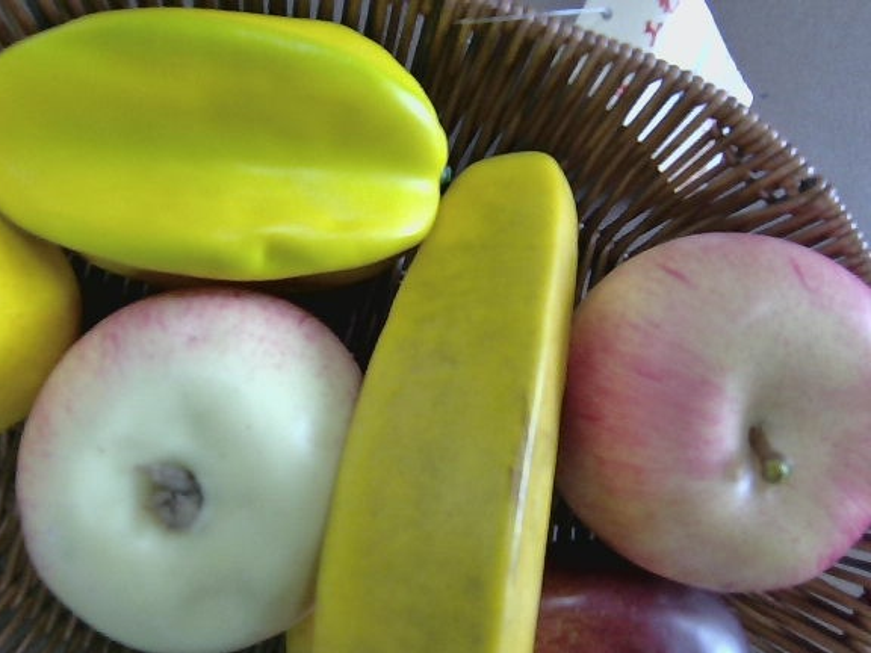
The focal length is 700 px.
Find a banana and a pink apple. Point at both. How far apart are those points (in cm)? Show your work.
Banana: at (428, 578), depth ~ 11.8 cm
Pink apple: at (714, 457), depth ~ 14.2 cm
Offset across the image ~ 6.2 cm
Depth offset = 14.2 - 11.8 = 2.4 cm
Straight-line distance = sqrt(offset across the image**2 + depth offset**2) = sqrt(6.2**2 + 2.4**2) = 6.6 cm
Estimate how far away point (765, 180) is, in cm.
18.1
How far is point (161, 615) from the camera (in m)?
0.13
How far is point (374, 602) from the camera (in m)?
0.12
